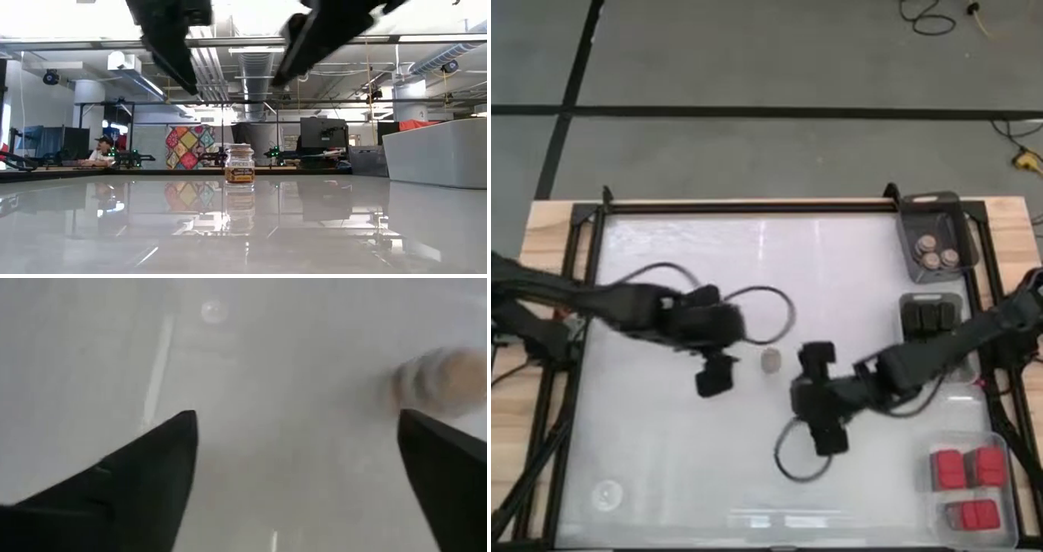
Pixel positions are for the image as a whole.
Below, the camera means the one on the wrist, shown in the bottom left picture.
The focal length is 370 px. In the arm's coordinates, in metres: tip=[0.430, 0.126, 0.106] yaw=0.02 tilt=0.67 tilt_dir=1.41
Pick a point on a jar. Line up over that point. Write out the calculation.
Jar: pixel (445, 380)
Going straight down, the gripper lands at: (263, 455)
Error right in the picture: about 0.094 m
Error up in the picture: about 0.036 m
Picture right, in the arm's axes = (cos(yaw), sin(yaw)) = (cos(0.02), sin(0.02)) = (1.000, 0.020)
Picture up, in the arm's axes = (-sin(yaw), cos(yaw)) = (-0.020, 1.000)
Move = error right * picture right + error up * picture up = 0.094 * (1.000, 0.020) + 0.036 * (-0.020, 1.000) = (0.093, 0.038) m
New position = tip + move = (0.430, 0.126) + (0.093, 0.038) = (0.523, 0.164) m
Distance to move = sqrt(0.093^2 + 0.038^2) = 0.100 m
Lined up already (within 0.02 m)? 0.100 >= 0.02, so no
